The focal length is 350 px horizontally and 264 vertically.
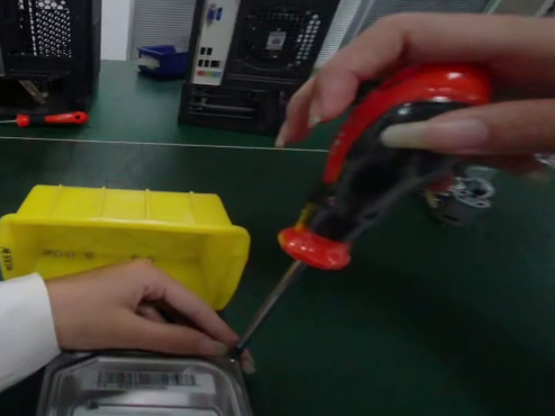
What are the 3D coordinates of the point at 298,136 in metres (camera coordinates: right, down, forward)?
(0.008, -0.036, 0.146)

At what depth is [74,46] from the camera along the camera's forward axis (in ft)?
1.243

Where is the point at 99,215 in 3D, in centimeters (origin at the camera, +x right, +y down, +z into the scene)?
(-9.9, 1.1, 19.7)

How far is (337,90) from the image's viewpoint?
0.382 ft

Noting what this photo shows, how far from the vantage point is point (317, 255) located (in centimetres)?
16.5

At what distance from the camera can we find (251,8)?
410mm

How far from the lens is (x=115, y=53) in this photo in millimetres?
2414

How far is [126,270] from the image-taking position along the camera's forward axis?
0.663 feet

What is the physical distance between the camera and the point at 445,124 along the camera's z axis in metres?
0.114

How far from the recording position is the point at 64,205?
193 mm

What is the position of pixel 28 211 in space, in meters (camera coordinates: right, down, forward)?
(-0.140, 0.010, 0.182)

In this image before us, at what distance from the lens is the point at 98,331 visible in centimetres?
17.8
